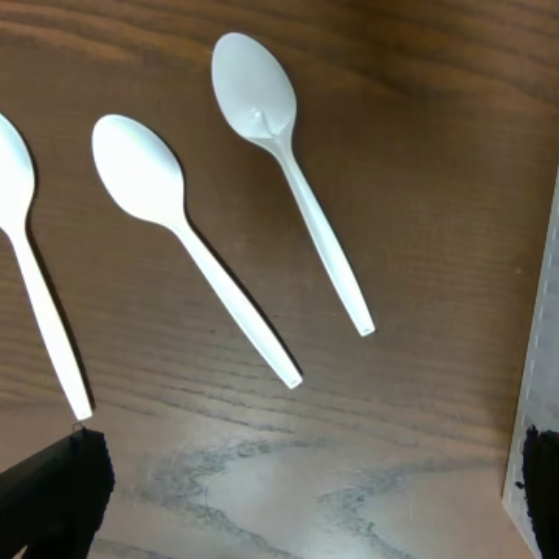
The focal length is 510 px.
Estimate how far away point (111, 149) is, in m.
0.26
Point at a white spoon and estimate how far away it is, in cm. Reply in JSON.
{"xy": [253, 90], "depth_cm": 25.5}
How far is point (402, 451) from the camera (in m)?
0.26
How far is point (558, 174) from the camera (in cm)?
26.0
